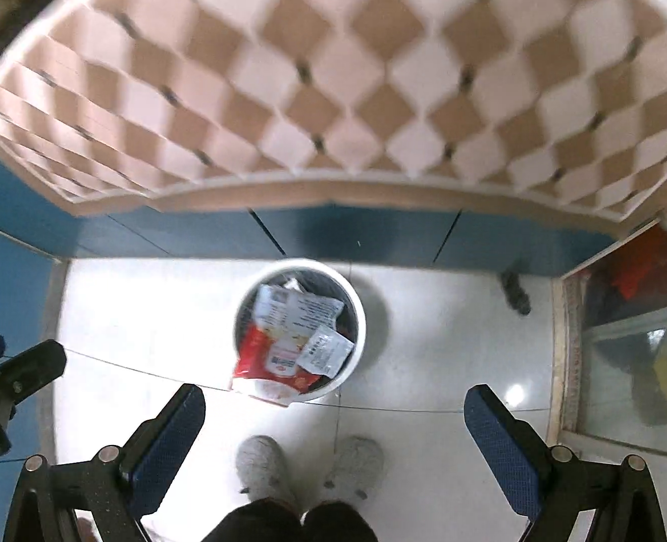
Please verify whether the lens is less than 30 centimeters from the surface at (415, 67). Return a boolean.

True

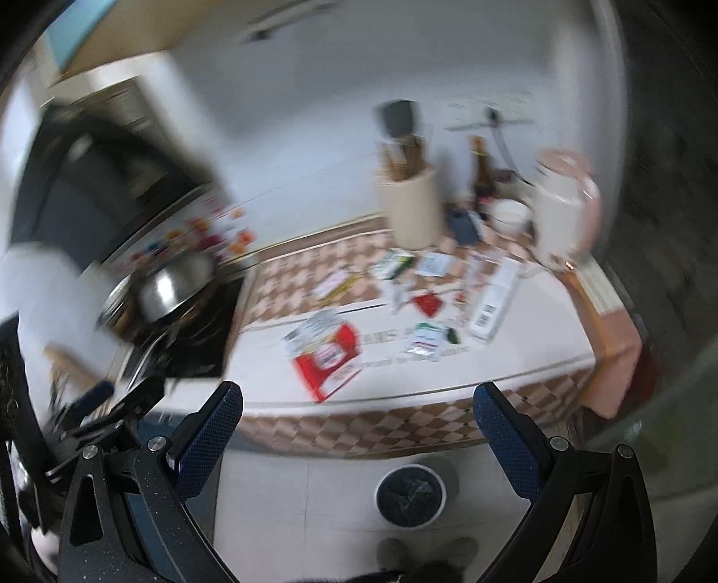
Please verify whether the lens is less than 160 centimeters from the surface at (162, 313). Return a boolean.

True

